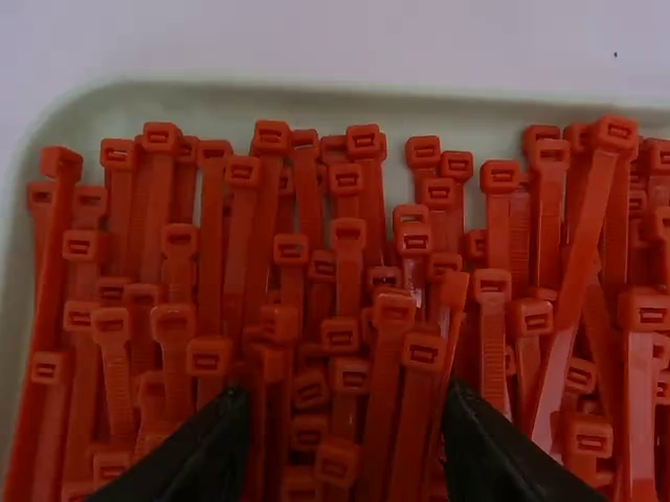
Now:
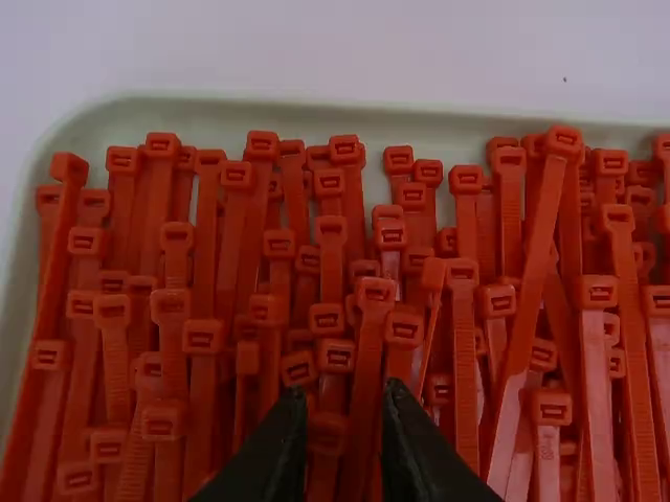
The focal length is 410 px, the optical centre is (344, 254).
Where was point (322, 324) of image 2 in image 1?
[336, 342]
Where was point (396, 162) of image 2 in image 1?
[420, 155]
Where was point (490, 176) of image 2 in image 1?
[527, 171]
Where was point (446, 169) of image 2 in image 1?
[477, 163]
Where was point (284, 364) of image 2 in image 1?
[295, 384]
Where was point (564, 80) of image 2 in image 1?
[615, 55]
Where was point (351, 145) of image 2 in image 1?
[370, 137]
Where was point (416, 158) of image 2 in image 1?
[443, 150]
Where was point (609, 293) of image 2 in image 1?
[663, 315]
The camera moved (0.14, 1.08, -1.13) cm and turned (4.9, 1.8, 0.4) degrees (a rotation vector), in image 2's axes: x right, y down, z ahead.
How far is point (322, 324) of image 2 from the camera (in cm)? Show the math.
Same point in image 1: (336, 342)
Lens distortion: small
Corrected for the turn = (336, 342) rotated by (-4.9, -1.8, -0.4) degrees = (324, 380)
Disparity in y = 380 - 324 = 56 px
Pixels from centre = 380 - 254 = 126 px
Depth = (focal length · move down - pixels from centre · move ahead) / disparity = (410 · 1.08 - 126 · (-1.13)) / 56 = (442.8 - (-142.38)) / 56 = 585.18 / 56 = 10.4 cm
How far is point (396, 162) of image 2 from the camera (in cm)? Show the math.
Same point in image 1: (420, 155)
Lens distortion: small
Corrected for the turn = (420, 155) rotated by (-4.9, -1.8, -0.4) degrees = (405, 191)
Disparity in y = 191 - 162 = 29 px
Pixels from centre = 191 - 254 = -63 px
Depth = (focal length · move down - pixels from centre · move ahead) / disparity = (410 · 1.08 - (-63) · (-1.13)) / 29 = (442.8 - 71.19) / 29 = 371.61 / 29 = 12.8 cm
